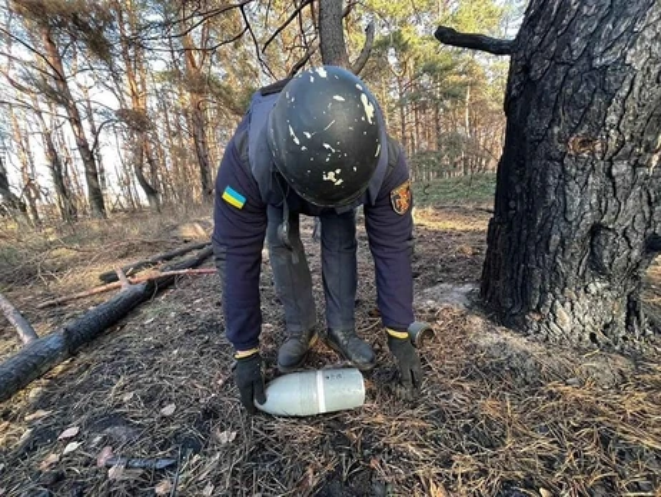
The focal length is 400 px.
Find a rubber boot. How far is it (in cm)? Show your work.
Location: (352, 348)
Opposite edges: (328, 330), (374, 365)
Span in pixels = √((374 − 328)² + (365 − 330)²) = 58 px
Real span ≈ 18.6 cm
Distance from the camera = focal length × real span ÷ span in pixels = 400 × 18.6 ÷ 58 = 128.3 cm
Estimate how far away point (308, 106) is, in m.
0.90
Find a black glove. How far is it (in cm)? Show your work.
Location: (405, 361)
Opposite edges: (397, 331), (412, 397)
Span in pixels = √((412 − 397)² + (397 − 331)²) = 68 px
Real span ≈ 19.2 cm
Distance from the camera = focal length × real span ÷ span in pixels = 400 × 19.2 ÷ 68 = 112.9 cm
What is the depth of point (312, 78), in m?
0.93
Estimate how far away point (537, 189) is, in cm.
117.2
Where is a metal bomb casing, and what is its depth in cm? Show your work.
Location: (314, 393)
Opposite edges: (255, 403), (364, 385)
Span in pixels = √((364 − 255)² + (403 − 385)²) = 110 px
Real span ≈ 30.4 cm
Distance from the camera = focal length × real span ÷ span in pixels = 400 × 30.4 ÷ 110 = 110.5 cm
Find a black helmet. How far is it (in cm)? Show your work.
Location: (326, 135)
Opposite edges: (321, 68), (332, 205)
Span in pixels = √((332 − 321)² + (205 − 68)²) = 137 px
Real span ≈ 31.5 cm
Distance from the camera = focal length × real span ÷ span in pixels = 400 × 31.5 ÷ 137 = 92.0 cm
